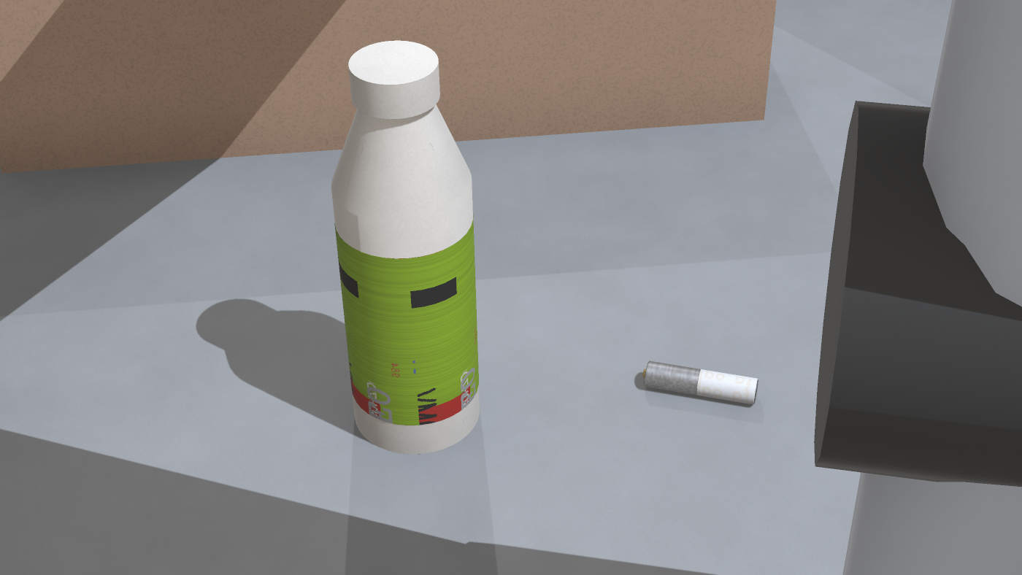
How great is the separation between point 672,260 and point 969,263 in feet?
1.233

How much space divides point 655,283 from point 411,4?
178 mm

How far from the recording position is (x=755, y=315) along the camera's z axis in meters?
0.644

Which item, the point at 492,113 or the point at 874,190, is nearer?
the point at 874,190

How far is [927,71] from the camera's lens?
2.649 ft

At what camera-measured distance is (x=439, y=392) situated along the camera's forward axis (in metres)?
0.564

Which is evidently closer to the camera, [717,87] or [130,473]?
[130,473]

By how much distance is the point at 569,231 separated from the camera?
695mm

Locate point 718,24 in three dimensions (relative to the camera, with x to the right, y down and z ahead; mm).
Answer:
(101, -128, 734)

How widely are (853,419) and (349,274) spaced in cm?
26.0

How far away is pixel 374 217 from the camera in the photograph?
51.4 centimetres

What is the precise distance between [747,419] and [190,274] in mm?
255

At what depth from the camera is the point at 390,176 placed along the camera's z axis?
1.670ft

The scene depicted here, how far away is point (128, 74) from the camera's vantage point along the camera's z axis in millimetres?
715

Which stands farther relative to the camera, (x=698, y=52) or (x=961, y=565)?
(x=698, y=52)

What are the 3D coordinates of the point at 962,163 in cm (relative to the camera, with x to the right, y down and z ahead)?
(8.7, -2.4, 29.1)

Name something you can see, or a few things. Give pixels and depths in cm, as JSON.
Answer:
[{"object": "battery", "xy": [701, 382], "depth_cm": 59.7}]

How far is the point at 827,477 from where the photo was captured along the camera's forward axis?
567mm
